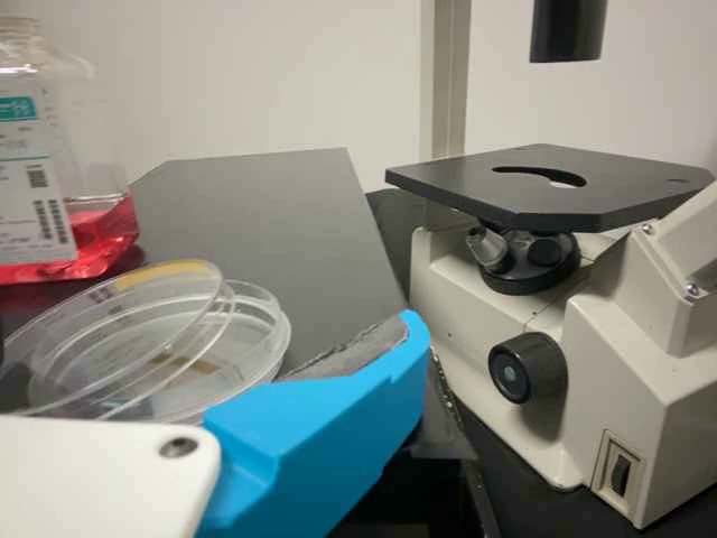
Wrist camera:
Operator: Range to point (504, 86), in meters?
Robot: 1.002 meters
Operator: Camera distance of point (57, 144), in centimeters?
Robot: 26.9 centimeters
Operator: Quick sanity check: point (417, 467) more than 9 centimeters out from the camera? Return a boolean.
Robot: True
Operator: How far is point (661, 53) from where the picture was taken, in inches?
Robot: 38.1 inches
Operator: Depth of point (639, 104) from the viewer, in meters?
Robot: 1.012 meters
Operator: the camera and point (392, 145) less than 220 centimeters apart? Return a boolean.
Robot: True
